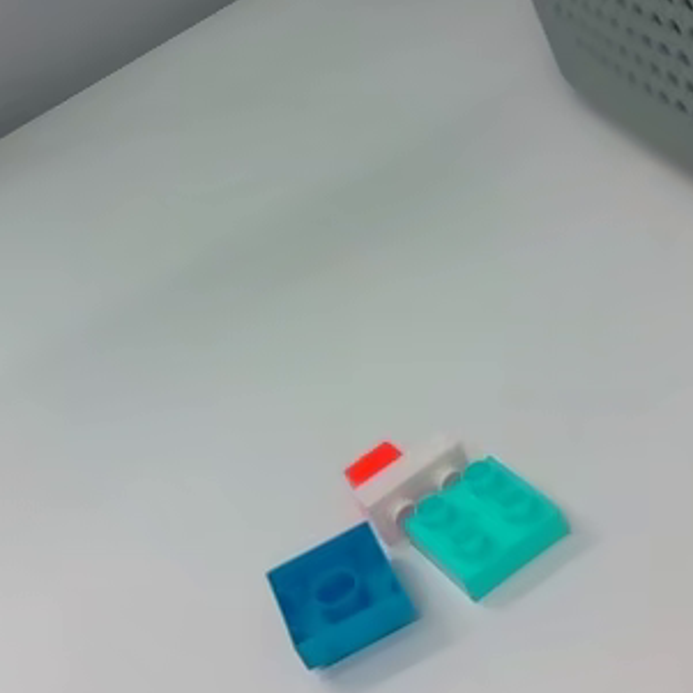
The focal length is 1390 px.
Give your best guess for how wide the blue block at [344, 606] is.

Around 3.2 centimetres, I'd say.

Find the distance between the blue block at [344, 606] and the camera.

I'd estimate 35.7 centimetres.

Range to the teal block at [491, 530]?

Around 35.9 centimetres.

